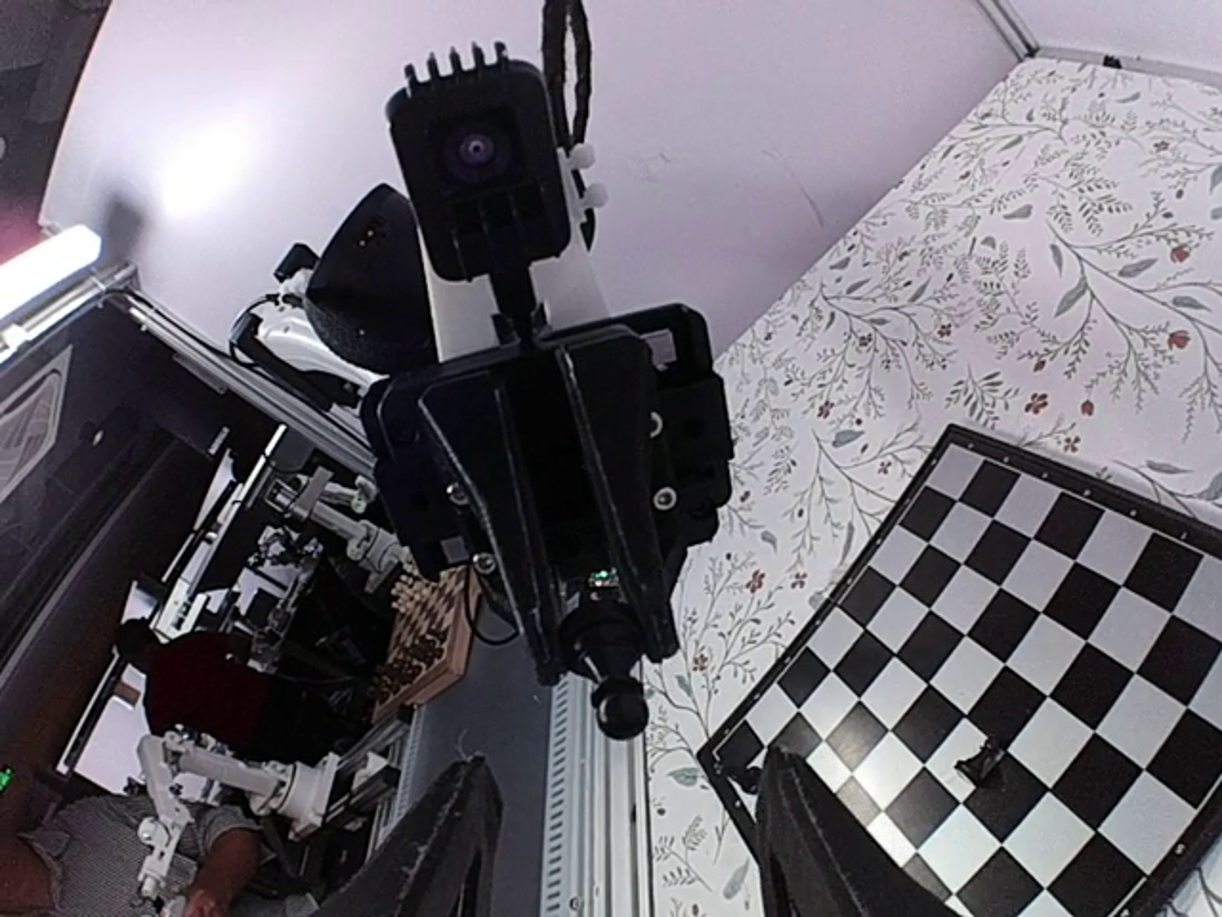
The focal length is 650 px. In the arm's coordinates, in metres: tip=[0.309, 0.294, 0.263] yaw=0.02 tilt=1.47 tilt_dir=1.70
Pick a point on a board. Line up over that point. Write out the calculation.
Board: at (1028, 606)
Spot straight below the gripper: (1051, 900)
Error right in the picture ≈ 0.048 m (measured in the arm's xy plane; from this camera angle, the point appears left of the landing spot)
Error up in the picture ≈ 0.138 m
Picture right, in the arm's axes = (cos(yaw), sin(yaw)) = (cos(0.02), sin(0.02)) = (1.000, 0.020)
Picture up, in the arm's axes = (-sin(yaw), cos(yaw)) = (-0.020, 1.000)
Move = error right × picture right + error up × picture up = 0.048 × (1.000, 0.020) + 0.138 × (-0.020, 1.000) = (0.045, 0.139) m
Target = tip + move = (0.309, 0.294) + (0.045, 0.139) = (0.354, 0.433) m
Length of the move = √(0.045² + 0.139²) = 0.146 m
Already lined up (within 0.02 m)? 0.146 ≥ 0.02, so no
